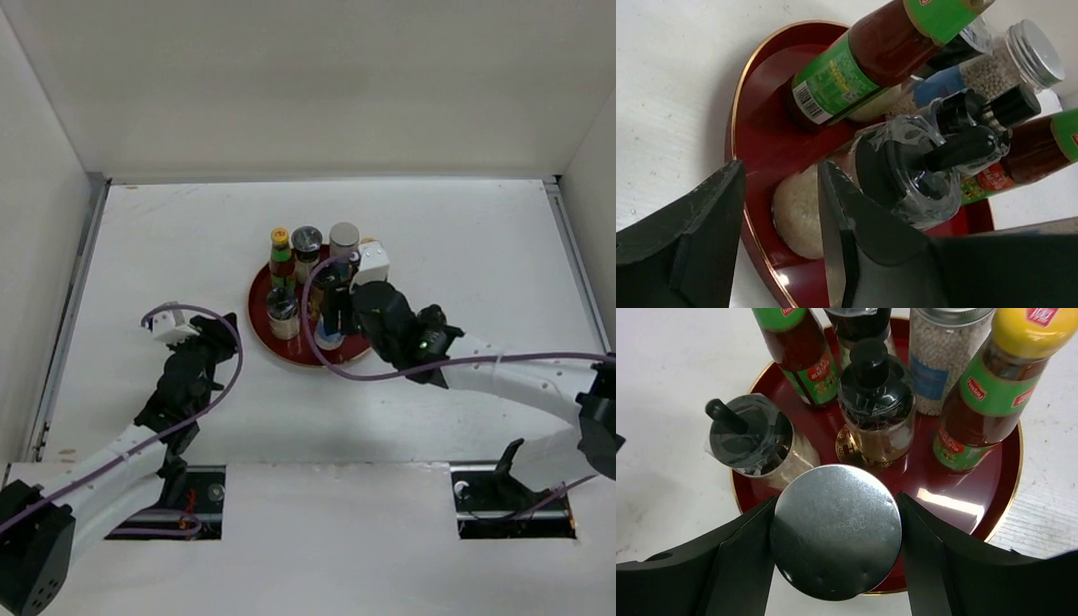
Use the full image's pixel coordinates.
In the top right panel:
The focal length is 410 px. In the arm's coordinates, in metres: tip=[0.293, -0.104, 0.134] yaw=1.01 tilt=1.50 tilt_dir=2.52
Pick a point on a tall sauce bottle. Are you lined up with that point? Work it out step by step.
Tall sauce bottle: pixel (885, 44)
Going straight down, the gripper lands at: (653, 250)
Error right in the picture ≈ 0.085 m
Error up in the picture ≈ 0.119 m
Picture right, in the arm's axes = (cos(yaw), sin(yaw)) = (cos(1.01), sin(1.01)) = (0.532, 0.847)
Picture up, in the arm's axes = (-sin(yaw), cos(yaw)) = (-0.847, 0.532)
Move = error right * picture right + error up * picture up = 0.085 * (0.532, 0.847) + 0.119 * (-0.847, 0.532) = (-0.056, 0.135) m
New position = tip + move = (0.293, -0.104) + (-0.056, 0.135) = (0.237, 0.031) m
Distance to move = sqrt((-0.056)^2 + 0.135^2) = 0.146 m
Lined up (within 0.02 m)? 0.146 >= 0.02, so no
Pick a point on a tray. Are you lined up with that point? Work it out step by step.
Tray: pixel (765, 108)
Going straight down, the gripper lands at: (653, 250)
Error right in the picture ≈ 0.064 m
Error up in the picture ≈ 0.122 m
Picture right, in the arm's axes = (cos(yaw), sin(yaw)) = (cos(1.01), sin(1.01)) = (0.532, 0.847)
Picture up, in the arm's axes = (-sin(yaw), cos(yaw)) = (-0.847, 0.532)
Move = error right * picture right + error up * picture up = 0.064 * (0.532, 0.847) + 0.122 * (-0.847, 0.532) = (-0.069, 0.119) m
New position = tip + move = (0.293, -0.104) + (-0.069, 0.119) = (0.224, 0.015) m
Distance to move = sqrt((-0.069)^2 + 0.119^2) = 0.138 m
Lined up (within 0.02 m)? 0.138 >= 0.02, so no
